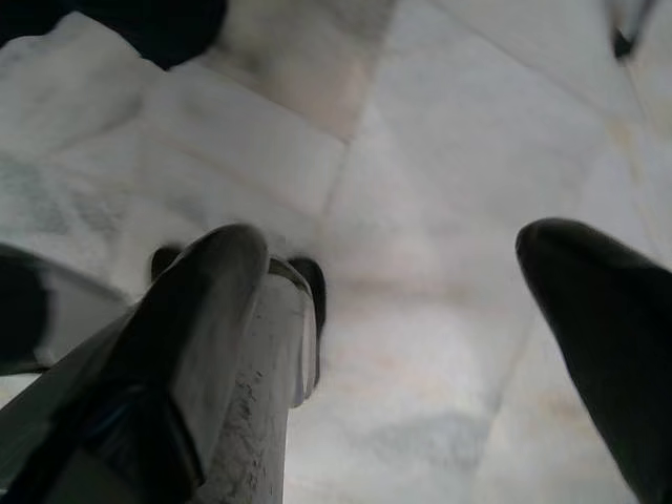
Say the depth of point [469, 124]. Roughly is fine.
roughly 59 centimeters
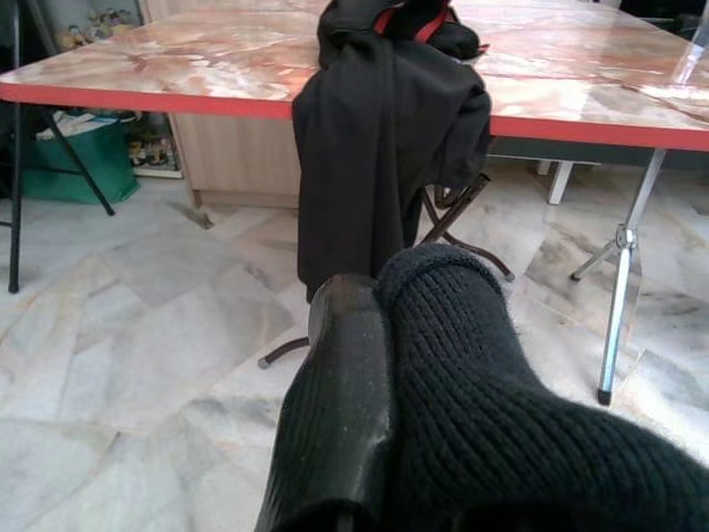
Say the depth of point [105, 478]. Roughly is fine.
roughly 90 centimeters
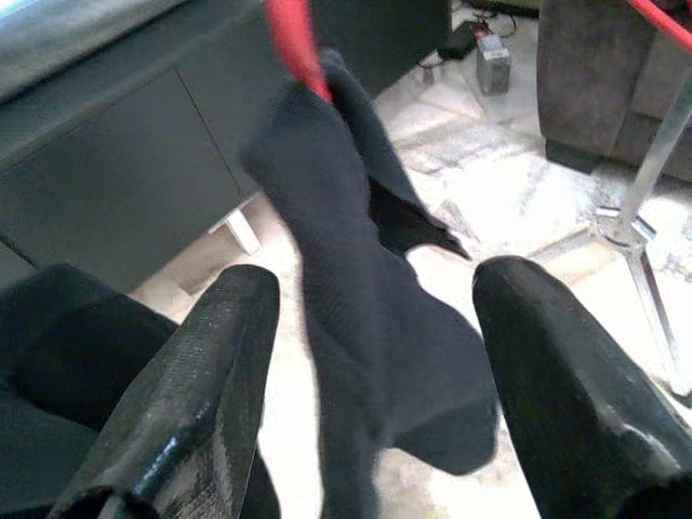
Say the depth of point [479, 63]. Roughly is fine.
roughly 138 centimeters
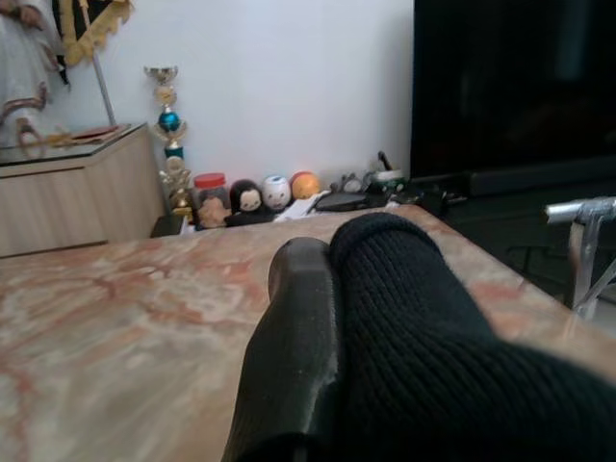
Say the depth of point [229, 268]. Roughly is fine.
roughly 61 centimeters
